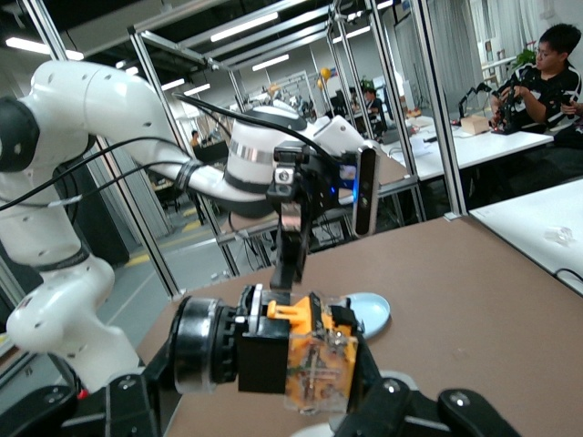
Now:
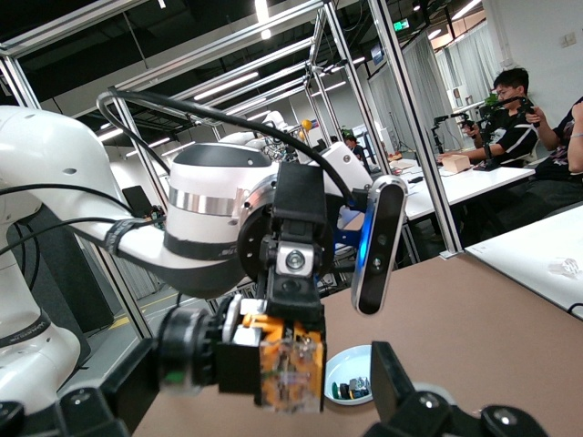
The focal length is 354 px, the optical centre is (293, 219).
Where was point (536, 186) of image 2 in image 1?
[553, 153]
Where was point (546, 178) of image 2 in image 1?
[564, 146]
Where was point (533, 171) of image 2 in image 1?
[551, 138]
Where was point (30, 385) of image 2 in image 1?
[74, 305]
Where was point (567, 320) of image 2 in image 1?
[551, 283]
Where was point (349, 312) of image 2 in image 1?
[353, 264]
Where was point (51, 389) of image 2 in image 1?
[91, 310]
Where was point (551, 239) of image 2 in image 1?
[553, 208]
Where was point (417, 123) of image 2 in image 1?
[435, 82]
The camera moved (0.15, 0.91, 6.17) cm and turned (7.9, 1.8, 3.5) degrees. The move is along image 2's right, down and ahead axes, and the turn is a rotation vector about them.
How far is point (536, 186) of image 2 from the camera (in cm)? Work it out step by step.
Match in image 1: (553, 153)
Lens distortion: small
With the camera's turn undone = (553, 153) rotated by (-7.9, -1.8, -3.5) degrees = (529, 189)
Parallax in x = 529 - 536 = -7 px, too small to triangulate
Depth ≈ 206.8 cm
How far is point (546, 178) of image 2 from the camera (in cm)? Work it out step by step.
Match in image 1: (564, 146)
Lens distortion: small
With the camera's turn undone = (564, 146) rotated by (-7.9, -1.8, -3.5) degrees = (538, 182)
Parallax in x = 538 - 546 = -8 px, too small to triangulate
Depth ≈ 208.5 cm
